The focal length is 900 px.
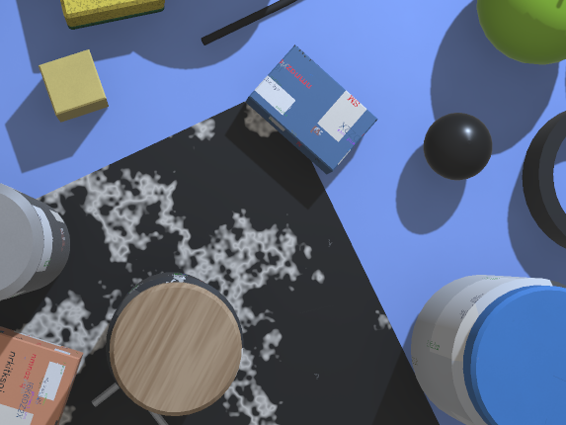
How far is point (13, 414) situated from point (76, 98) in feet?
0.570

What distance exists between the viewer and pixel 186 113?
0.528m

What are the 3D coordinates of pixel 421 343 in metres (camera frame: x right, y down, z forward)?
(0.079, 0.074, 0.515)

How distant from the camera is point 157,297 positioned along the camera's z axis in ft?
1.318

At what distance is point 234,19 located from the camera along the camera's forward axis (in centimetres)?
53.5

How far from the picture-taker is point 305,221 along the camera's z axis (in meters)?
0.535

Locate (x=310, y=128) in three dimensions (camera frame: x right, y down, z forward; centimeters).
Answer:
(1.6, -4.8, 51.8)

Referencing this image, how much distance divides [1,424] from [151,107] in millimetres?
195

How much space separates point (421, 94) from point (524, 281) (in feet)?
0.461

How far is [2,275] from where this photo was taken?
1.246ft

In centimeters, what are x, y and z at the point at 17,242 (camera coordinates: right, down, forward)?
(-11.3, 1.3, 38.1)

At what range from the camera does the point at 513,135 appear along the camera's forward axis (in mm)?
557

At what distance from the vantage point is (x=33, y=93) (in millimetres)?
516

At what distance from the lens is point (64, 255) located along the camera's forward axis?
1.594 ft

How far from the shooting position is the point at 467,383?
17.77 inches
